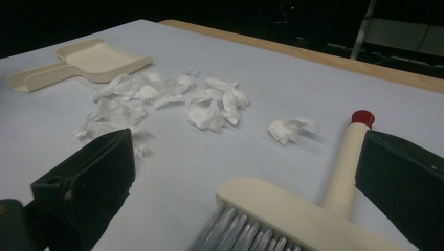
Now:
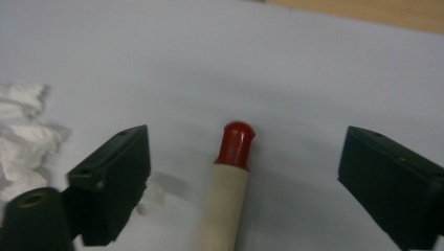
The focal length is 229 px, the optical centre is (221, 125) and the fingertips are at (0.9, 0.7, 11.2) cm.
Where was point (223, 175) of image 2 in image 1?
[360, 126]
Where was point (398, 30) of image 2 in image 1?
out of view
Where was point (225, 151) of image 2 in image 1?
[360, 118]
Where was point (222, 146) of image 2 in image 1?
[357, 117]
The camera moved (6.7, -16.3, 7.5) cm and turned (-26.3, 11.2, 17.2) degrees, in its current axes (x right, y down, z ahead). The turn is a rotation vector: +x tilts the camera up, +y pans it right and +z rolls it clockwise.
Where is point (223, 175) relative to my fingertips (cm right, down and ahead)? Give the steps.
Match in image 1: (360, 126)
Lens distortion: small
Without the rotation = (360, 126) rotated by (26.3, -11.2, -17.2) degrees = (298, -19)
Parallax in y = -19 − 175 = -194 px
Pixels from centre = -19 − 125 = -144 px
Depth = (focal length × move down − pixels from centre × move ahead) / parallax = (229 × (-16.3) − (-144) × 7.5) / (-194) = (-3732.7 − (-1080)) / (-194) = -2652.7 / (-194) = 13.7 cm
Right of the camera = (x − centre x) × depth / focal length = (223 − 221) × 13.7 / 229 = 0.1 cm
Down from the camera = (y − centre y) × depth / focal length = (175 − 125) × 13.7 / 229 = 3.0 cm
From the fingertips = (right, down, depth) − fingertips = (0.1, 3.0, 13.7) − (0.9, 0.7, 11.2) = (-0.8, 2.3, 2.5) cm
Between the fingers? no
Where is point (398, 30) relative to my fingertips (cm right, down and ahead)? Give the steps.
Match in image 1: out of view, so can't triangulate
Estimated depth ≈ 19.8 cm
Right of the camera ≈ 15.5 cm
Down from the camera ≈ -8.3 cm
From the fingertips = (right, down, depth) − fingertips = (15.5, -8.3, 19.8) − (0.9, 0.7, 11.2) = (14.6, -9.0, 8.6) cm
Between the fingers? no
